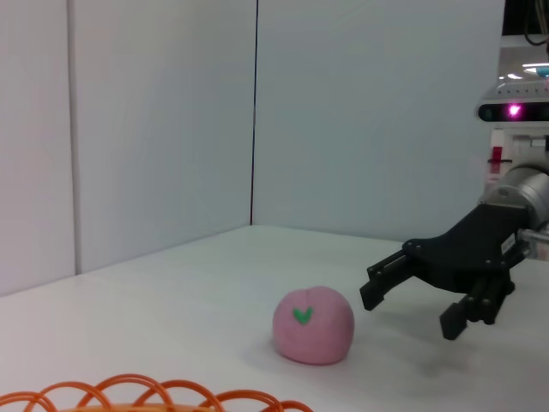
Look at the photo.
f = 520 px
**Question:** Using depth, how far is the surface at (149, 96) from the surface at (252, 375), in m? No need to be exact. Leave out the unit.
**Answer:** 0.42

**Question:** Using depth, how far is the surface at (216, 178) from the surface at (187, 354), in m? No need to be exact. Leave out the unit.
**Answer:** 0.44

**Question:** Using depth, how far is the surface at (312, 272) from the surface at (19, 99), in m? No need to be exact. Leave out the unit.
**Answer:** 0.37

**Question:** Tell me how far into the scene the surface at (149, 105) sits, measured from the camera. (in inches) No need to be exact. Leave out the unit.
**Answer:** 26

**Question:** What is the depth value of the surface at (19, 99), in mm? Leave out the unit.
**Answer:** 514

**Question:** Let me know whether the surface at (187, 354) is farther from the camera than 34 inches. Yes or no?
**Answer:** No.

